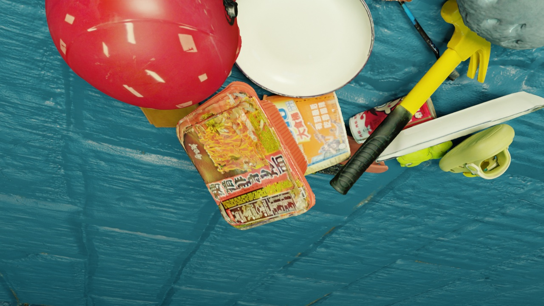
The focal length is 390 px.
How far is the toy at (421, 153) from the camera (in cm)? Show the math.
Opposite edges: (398, 162), (452, 145)
Physical span ≈ 11.0 cm
Span in the image = √((452 − 398)² + (162 − 145)²) = 57 px
Depth = focal length × physical span / span in the image = 390 × 11.0 / 57 = 75.3 cm
